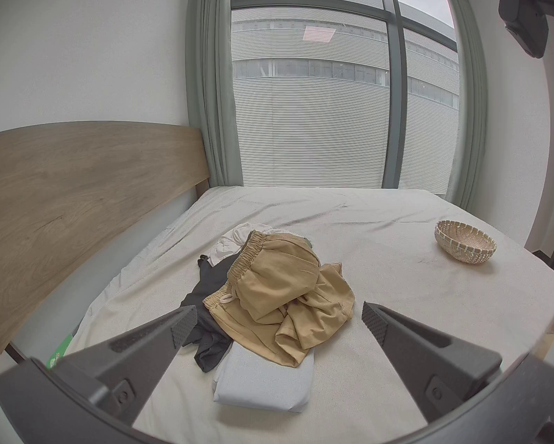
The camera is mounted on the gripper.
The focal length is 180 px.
What distance separates pixel (212, 154) from the camera?
[A] 0.739 m [B] 1.298 m [C] 0.421 m [D] 0.240 m
[B] 1.298 m

What depth would a depth sensor at the camera report for pixel (369, 241)?
[A] 3.014 m [B] 0.652 m [C] 1.402 m [D] 0.303 m
[B] 0.652 m

Is pixel (251, 65) more than 3 m from where the picture was taken?
[A] Yes [B] No
[B] No

